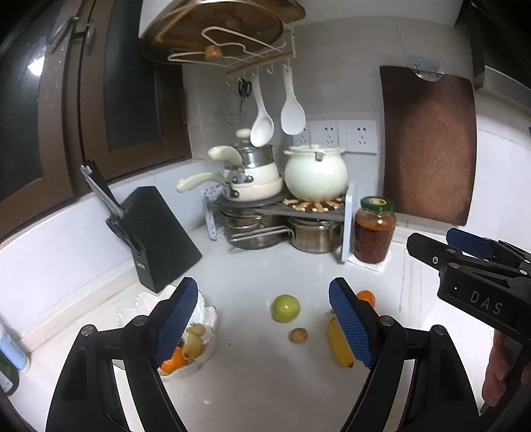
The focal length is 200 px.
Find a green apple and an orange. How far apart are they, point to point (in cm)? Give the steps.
Green apple: pixel (286, 306), depth ≈ 31.3 cm
Orange: pixel (365, 294), depth ≈ 30.3 cm
Gap across the image ≈ 13.8 cm
Depth gap = 31.3 - 30.3 = 1.0 cm
Distance = √(gap across the image² + depth gap²) = √(13.8² + 1.0²) = 13.8 cm
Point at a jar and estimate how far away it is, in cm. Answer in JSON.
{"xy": [375, 221], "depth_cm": 39.2}
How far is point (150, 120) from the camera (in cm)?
48.7
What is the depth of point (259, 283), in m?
0.43
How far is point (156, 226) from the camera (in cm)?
39.6
